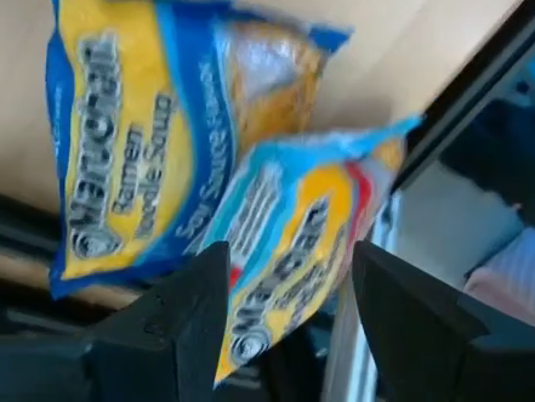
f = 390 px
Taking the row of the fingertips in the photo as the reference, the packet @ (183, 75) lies above it.
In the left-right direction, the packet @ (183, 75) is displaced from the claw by 4 cm left.
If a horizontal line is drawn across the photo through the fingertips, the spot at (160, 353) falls below it.
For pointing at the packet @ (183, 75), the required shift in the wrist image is up.
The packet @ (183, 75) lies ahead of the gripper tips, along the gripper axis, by 5 cm.
